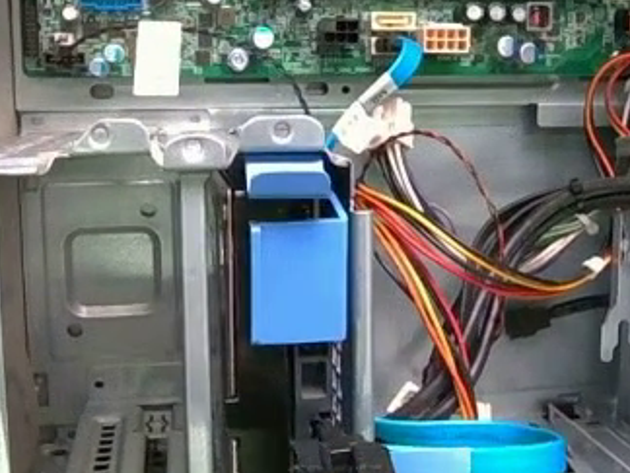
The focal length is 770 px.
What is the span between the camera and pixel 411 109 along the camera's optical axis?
306 mm

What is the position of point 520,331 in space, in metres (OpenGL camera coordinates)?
(0.089, -0.041, -0.342)

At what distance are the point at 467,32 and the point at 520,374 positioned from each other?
0.155m

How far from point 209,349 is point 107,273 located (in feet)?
0.510

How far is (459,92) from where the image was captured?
314 millimetres

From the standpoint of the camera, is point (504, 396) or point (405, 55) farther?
point (504, 396)

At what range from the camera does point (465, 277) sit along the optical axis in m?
0.252

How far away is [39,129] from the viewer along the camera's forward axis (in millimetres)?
284

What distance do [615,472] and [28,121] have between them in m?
0.253

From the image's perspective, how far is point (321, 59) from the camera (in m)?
0.292

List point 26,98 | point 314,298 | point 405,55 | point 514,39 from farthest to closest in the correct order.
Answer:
point 514,39 → point 26,98 → point 405,55 → point 314,298

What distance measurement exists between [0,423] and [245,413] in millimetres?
50

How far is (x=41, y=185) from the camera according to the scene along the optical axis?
11.65 inches

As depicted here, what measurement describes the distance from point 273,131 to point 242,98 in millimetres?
147

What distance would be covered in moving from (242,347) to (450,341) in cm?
11.2

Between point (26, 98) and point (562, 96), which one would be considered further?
point (562, 96)

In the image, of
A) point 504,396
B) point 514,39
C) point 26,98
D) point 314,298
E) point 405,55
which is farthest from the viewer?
point 504,396

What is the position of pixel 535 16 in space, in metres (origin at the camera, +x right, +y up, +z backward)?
(0.087, 0.087, -0.299)

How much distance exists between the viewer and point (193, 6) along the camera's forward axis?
0.279 m

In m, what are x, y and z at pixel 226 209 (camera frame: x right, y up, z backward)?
(-0.019, 0.006, -0.162)

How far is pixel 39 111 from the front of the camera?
283mm

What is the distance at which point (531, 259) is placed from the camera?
0.315 metres

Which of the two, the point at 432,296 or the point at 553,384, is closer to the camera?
the point at 432,296
